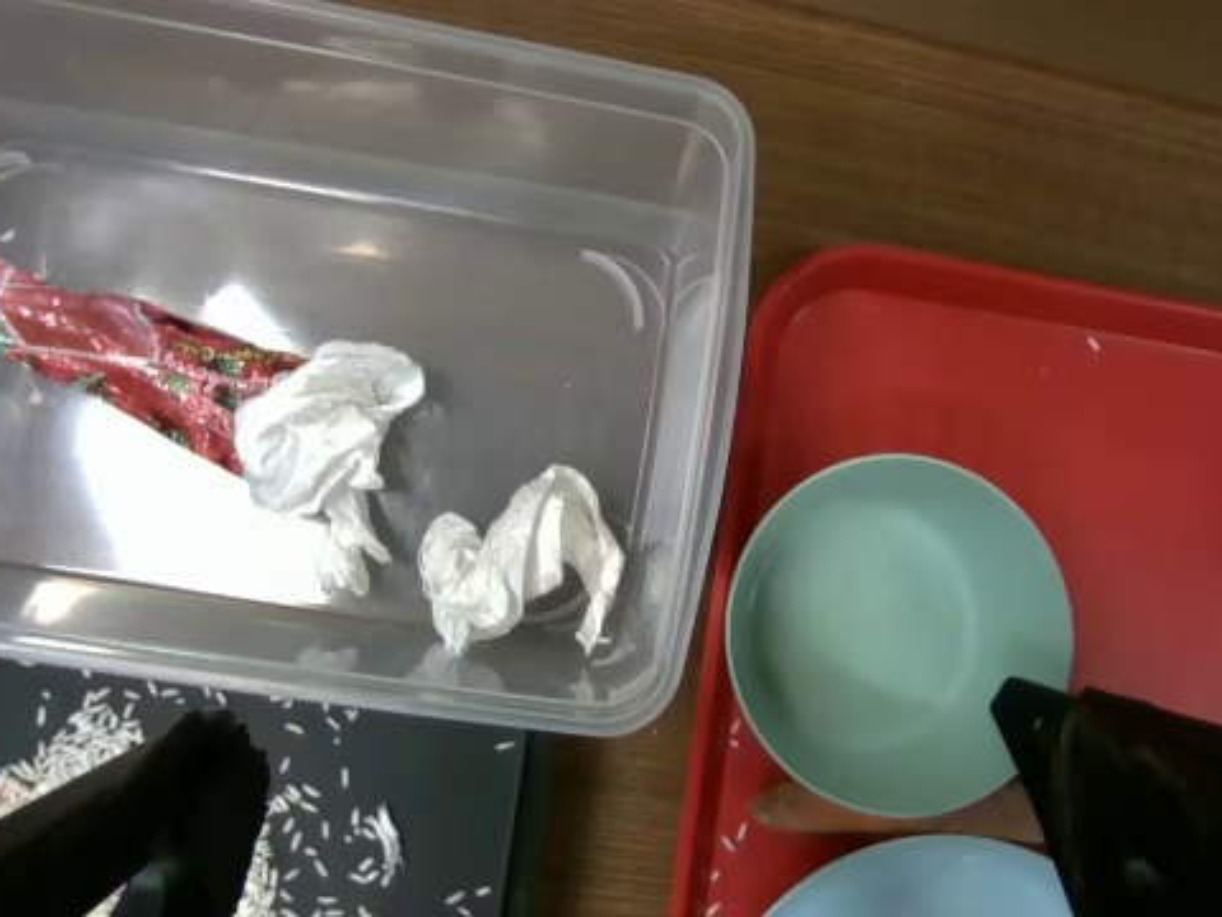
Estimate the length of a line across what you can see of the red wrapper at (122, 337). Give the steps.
Physical size ≈ 3.9 cm
Opposite edges: (94, 396), (140, 302)
Apparent size = √((140 - 94)² + (396 - 302)²) = 105 px
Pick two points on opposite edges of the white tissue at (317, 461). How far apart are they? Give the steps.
Physical size ≈ 4.8 cm
Opposite edges: (234, 444), (379, 474)
Apparent size = √((379 - 234)² + (474 - 444)²) = 148 px
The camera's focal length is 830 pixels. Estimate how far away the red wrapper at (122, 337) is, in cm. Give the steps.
Distance from the camera = focal length × physical size / apparent size = 830 × 3.9 / 105 = 30.8 cm
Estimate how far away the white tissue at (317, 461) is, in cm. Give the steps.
Distance from the camera = focal length × physical size / apparent size = 830 × 4.8 / 148 = 26.9 cm
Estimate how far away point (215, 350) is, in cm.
29.5
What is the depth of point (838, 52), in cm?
35.7
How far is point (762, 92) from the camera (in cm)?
35.2
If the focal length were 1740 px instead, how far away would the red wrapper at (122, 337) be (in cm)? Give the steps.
Distance from the camera = focal length × physical size / apparent size = 1740 × 3.9 / 105 = 64.6 cm
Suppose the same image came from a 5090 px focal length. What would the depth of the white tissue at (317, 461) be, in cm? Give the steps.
Distance from the camera = focal length × physical size / apparent size = 5090 × 4.8 / 148 = 165.1 cm
